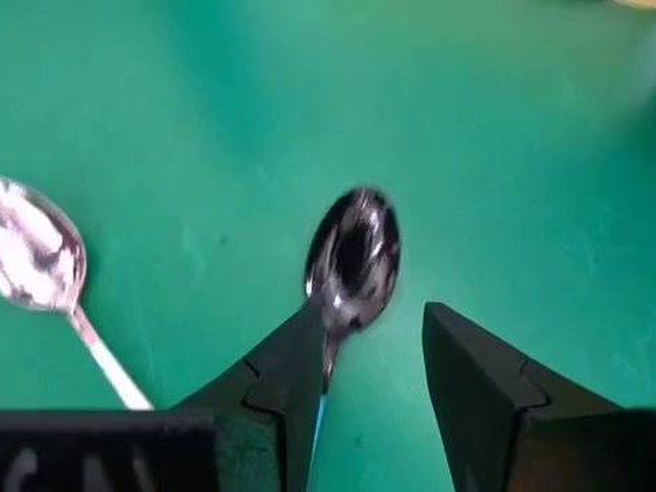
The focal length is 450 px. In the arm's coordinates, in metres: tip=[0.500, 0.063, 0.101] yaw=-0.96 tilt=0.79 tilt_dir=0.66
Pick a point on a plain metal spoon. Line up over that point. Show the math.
Plain metal spoon: pixel (25, 245)
Where the gripper would land: (360, 383)
Offset right in the image ≈ -0.144 m
Offset up in the image ≈ 0.052 m
Image right, in the arm's axes = (cos(yaw), sin(yaw)) = (cos(-0.96), sin(-0.96)) = (0.574, -0.819)
Image up, in the arm's axes = (-sin(yaw), cos(yaw)) = (0.819, 0.574)
Move = offset right × image right + offset up × image up = -0.144 × (0.574, -0.819) + 0.052 × (0.819, 0.574) = (-0.040, 0.148) m
New position = tip + move = (0.500, 0.063) + (-0.040, 0.148) = (0.460, 0.211) m
Length of the move = √((-0.040)² + 0.148²) = 0.153 m
Lined up before the move (within 0.02 m)? 0.153 ≥ 0.02, so no
